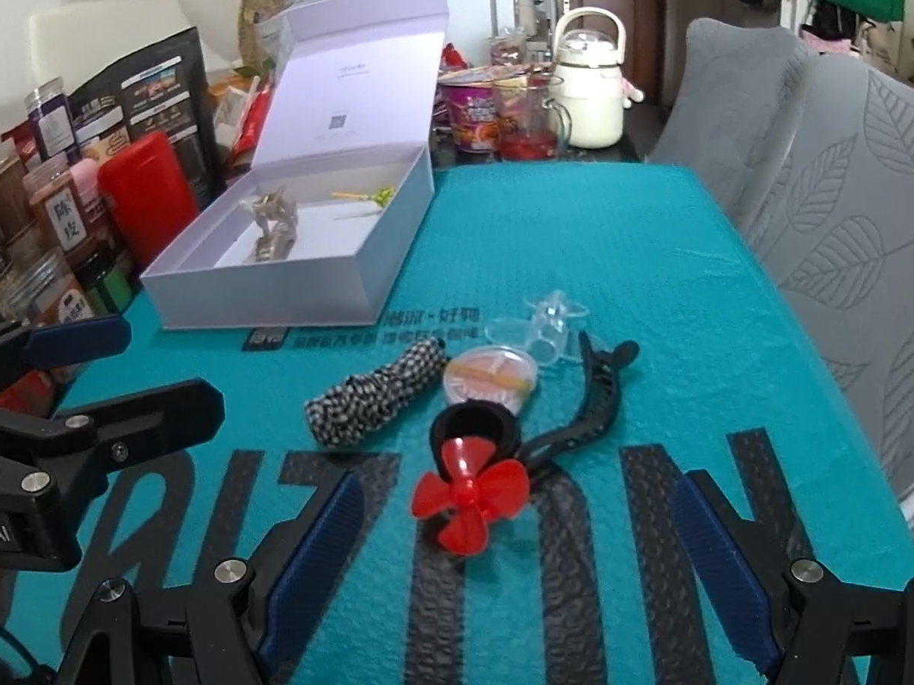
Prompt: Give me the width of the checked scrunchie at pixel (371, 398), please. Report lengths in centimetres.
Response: approximately 2.9 centimetres

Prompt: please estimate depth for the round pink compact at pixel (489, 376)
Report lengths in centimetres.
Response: approximately 26.0 centimetres

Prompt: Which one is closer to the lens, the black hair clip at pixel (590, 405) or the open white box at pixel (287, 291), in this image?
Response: the black hair clip

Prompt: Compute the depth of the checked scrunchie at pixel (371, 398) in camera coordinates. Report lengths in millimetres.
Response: approximately 234 millimetres

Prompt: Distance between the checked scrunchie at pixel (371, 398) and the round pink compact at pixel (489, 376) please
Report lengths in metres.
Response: approximately 0.067 metres

